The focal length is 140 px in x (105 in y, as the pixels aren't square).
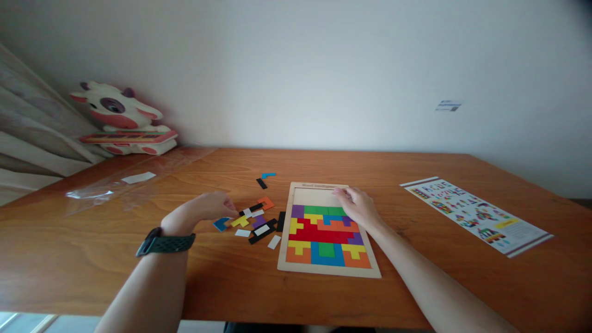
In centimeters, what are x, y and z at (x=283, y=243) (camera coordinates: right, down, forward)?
(-1.9, 20.4, 29.1)

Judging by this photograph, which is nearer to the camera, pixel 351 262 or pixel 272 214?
pixel 351 262

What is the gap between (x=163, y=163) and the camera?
56.6 centimetres

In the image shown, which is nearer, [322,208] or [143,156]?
[322,208]

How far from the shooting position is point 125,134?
57.6cm

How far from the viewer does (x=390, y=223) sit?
1.112 ft

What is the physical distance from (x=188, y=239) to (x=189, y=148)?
2.152 ft

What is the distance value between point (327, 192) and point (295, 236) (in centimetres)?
17.4

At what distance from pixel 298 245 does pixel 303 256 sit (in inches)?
0.96

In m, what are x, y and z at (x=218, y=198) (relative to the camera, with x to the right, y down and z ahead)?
(-0.155, 0.086, 0.300)

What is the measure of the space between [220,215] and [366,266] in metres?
0.295

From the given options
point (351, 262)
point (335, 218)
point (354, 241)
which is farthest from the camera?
point (335, 218)

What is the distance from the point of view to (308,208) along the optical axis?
0.367m

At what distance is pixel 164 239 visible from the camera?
8.06 inches

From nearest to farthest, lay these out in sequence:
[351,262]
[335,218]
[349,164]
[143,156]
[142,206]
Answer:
[351,262], [335,218], [142,206], [349,164], [143,156]

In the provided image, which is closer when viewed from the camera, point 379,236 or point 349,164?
point 379,236

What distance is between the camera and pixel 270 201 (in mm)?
388

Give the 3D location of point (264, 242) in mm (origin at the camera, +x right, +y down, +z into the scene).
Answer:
(-58, 204, 292)

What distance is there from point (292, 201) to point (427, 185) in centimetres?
45.0

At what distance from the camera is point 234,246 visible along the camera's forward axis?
11.23 inches

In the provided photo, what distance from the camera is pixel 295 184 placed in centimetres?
44.9

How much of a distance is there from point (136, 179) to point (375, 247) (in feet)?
2.367

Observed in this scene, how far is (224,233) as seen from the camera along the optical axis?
1.026 feet
